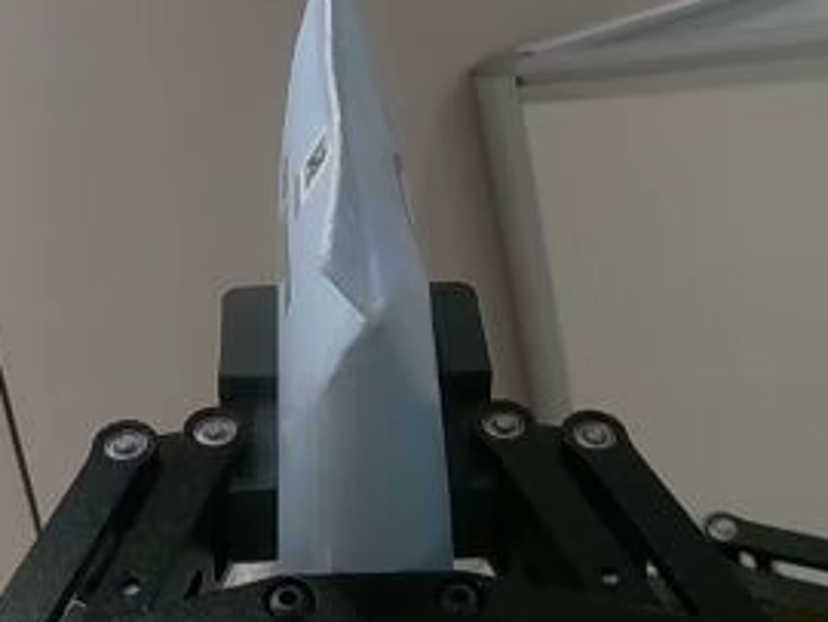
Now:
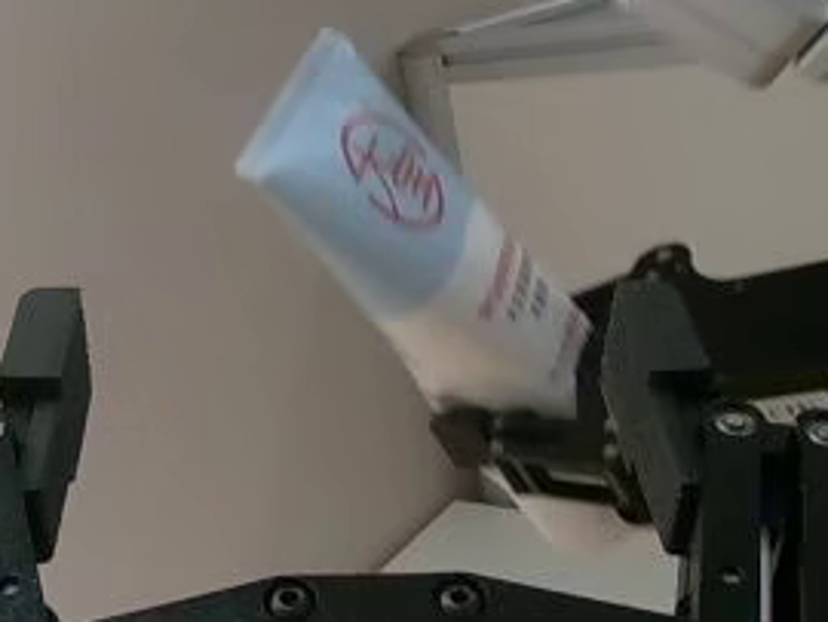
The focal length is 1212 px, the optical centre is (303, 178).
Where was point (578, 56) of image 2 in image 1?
[653, 74]
